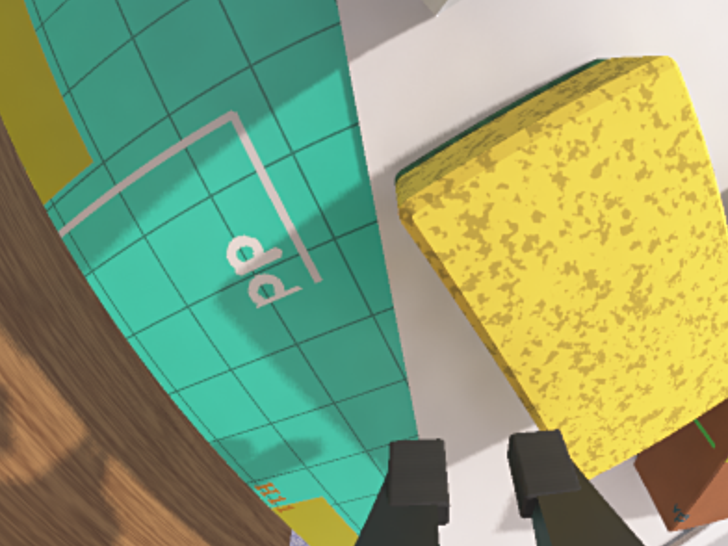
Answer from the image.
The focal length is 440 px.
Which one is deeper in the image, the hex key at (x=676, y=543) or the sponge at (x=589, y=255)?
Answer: The hex key is the more distant one.
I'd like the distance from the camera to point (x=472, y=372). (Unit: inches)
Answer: About 4.4 in from the camera.
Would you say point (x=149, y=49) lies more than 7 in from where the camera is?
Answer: No.
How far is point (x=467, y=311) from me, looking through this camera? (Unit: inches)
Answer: 2.9 in or so.
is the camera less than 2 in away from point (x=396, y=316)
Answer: No.
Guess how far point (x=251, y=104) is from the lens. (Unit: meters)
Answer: Its depth is about 0.088 m.
